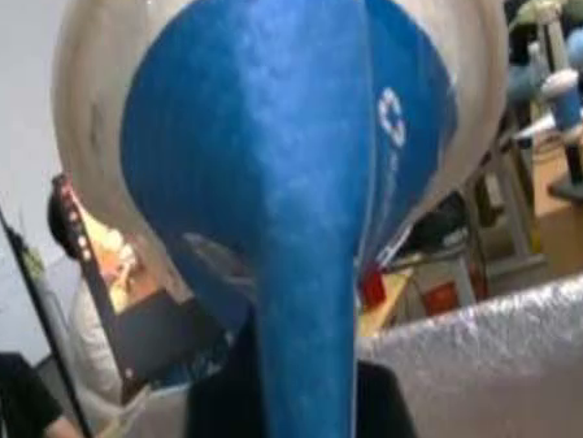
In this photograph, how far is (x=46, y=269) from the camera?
2.644m

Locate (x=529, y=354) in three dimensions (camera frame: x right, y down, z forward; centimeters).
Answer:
(9.9, 4.3, 27.1)

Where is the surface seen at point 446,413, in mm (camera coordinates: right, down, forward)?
(70, 67, 291)

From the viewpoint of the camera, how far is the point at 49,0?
9.887 ft

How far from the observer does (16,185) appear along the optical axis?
2.625 meters

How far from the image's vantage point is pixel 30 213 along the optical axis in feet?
8.696

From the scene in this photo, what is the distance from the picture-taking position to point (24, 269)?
252.5 cm

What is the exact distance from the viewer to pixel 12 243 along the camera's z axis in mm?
2468

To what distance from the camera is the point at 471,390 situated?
0.284m

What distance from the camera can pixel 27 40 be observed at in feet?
9.351

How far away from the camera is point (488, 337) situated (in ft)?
0.926
